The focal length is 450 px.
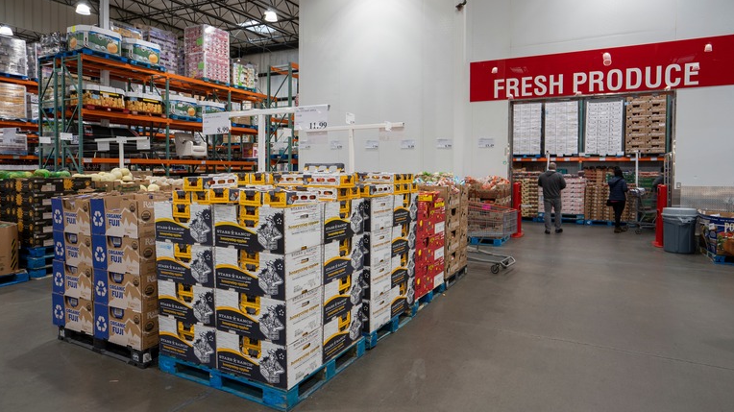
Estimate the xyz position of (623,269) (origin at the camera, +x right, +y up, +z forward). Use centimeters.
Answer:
(405, -100, 714)

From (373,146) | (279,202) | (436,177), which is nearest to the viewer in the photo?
(279,202)

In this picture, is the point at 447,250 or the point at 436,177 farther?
the point at 436,177

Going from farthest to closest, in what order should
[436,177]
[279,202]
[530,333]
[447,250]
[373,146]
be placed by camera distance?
[373,146], [436,177], [447,250], [530,333], [279,202]

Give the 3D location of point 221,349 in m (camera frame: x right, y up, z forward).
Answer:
(-1.02, -1.01, 3.20)

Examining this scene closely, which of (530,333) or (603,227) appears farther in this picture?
(603,227)

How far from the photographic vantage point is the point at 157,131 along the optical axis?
13.4 meters

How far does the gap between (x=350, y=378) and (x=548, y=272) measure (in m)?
4.59

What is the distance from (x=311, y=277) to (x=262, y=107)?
1297 cm

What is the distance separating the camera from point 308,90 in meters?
12.5

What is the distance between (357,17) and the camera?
11.7m

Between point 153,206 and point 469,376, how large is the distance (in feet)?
9.55

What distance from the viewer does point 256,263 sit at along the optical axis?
2992mm

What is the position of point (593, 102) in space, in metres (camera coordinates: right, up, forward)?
(6.44, 2.95, 12.92)

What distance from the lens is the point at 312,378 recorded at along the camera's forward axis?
3412mm

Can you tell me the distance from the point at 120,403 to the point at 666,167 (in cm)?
1203

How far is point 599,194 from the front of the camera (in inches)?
502

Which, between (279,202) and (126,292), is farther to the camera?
(126,292)

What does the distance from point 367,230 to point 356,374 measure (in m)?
1.17

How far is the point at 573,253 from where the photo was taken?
8.54 meters

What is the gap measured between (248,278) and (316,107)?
2.53 meters

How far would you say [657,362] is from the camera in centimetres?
371

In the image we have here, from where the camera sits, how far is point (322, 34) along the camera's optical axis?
1223 centimetres
